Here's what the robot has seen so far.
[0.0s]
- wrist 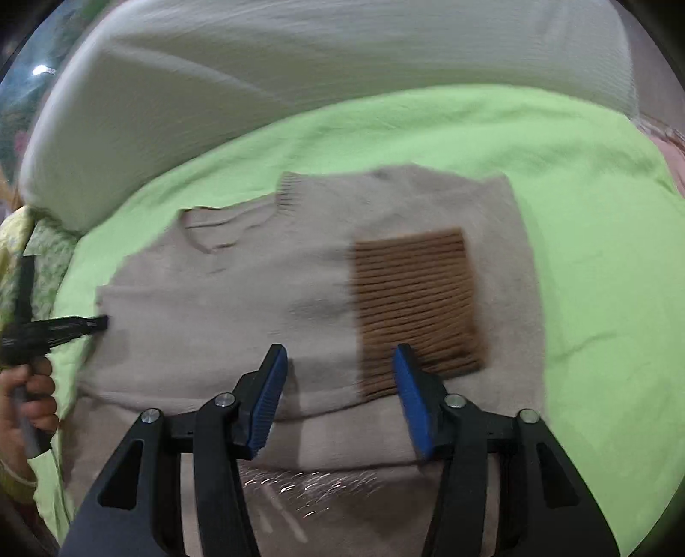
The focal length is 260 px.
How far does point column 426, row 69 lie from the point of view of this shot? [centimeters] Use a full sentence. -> Point column 426, row 69 appears at a camera distance of 24.1 centimeters.
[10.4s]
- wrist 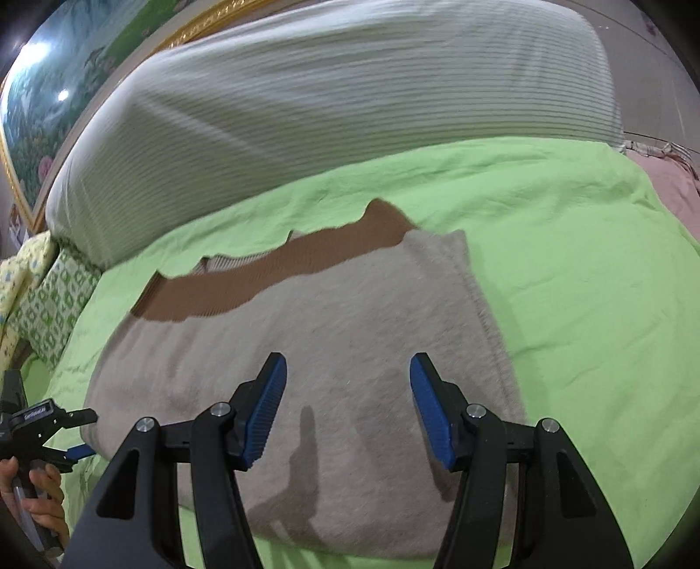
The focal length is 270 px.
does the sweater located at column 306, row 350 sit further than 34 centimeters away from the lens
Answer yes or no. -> No.
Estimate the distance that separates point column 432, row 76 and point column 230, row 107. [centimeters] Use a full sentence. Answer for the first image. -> A string stretched from point column 432, row 76 to point column 230, row 107 would measure 27.3 centimeters.
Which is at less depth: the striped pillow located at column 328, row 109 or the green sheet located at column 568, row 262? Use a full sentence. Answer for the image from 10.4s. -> In the comparison between the striped pillow located at column 328, row 109 and the green sheet located at column 568, row 262, the closer to the camera is the green sheet.
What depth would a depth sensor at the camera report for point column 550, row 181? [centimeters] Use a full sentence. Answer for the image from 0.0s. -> Point column 550, row 181 has a depth from the camera of 16.8 centimeters.
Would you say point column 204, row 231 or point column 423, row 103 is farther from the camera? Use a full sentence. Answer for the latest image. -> Looking at point column 204, row 231 and point column 423, row 103, the one further back is point column 204, row 231.
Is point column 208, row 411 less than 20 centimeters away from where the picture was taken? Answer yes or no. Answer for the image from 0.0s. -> Yes.
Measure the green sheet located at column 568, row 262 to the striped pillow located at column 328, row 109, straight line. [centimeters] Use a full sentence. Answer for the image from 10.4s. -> The segment joining the green sheet located at column 568, row 262 and the striped pillow located at column 328, row 109 has a length of 36.0 centimeters.
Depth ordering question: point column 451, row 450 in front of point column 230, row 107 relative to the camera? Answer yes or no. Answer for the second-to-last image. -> Yes.
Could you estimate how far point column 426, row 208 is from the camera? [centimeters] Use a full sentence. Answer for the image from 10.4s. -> Point column 426, row 208 has a depth from the camera of 29.2 centimeters.
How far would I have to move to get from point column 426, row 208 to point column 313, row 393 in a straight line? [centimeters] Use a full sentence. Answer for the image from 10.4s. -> distance from point column 426, row 208 to point column 313, row 393 is roughly 23.6 centimeters
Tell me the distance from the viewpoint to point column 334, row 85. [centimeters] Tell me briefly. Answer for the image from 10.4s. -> The depth of point column 334, row 85 is 30.4 centimeters.
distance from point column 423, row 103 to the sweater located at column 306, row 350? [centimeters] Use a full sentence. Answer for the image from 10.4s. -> distance from point column 423, row 103 to the sweater located at column 306, row 350 is roughly 37.2 centimeters
